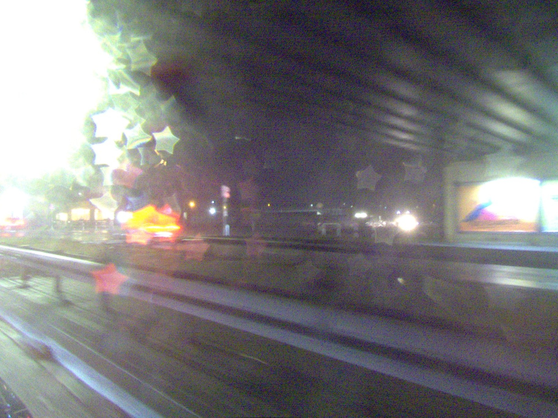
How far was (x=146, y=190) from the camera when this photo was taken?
48.3m

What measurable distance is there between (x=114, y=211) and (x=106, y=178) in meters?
4.89

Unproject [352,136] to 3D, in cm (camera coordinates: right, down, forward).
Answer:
(315, -303, 1503)

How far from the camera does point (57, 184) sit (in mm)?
52294

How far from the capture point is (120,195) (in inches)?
1923

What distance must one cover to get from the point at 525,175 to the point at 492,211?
2.30 meters

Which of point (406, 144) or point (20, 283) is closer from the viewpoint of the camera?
point (20, 283)

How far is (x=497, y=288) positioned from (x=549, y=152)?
291 inches

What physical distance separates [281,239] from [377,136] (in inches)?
324

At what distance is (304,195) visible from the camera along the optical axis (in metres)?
30.4

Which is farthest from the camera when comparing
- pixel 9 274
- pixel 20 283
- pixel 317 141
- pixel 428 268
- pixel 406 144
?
pixel 317 141

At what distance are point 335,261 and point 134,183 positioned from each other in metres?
42.0

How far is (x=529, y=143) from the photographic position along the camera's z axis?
1710 cm

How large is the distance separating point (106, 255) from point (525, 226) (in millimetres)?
20206

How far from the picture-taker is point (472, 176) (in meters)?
20.2

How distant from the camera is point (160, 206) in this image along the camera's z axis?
51.3 metres

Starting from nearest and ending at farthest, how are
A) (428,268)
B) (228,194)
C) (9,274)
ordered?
1. (9,274)
2. (428,268)
3. (228,194)

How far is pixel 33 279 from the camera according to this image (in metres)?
7.66

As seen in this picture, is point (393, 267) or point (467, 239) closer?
point (393, 267)

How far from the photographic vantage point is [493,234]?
19.4 meters

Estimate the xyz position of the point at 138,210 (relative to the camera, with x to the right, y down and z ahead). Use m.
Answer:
(-19.47, 0.25, 47.64)

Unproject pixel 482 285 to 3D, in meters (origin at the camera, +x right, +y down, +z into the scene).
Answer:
(11.24, 4.13, 19.68)

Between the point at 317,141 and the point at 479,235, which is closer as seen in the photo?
the point at 479,235
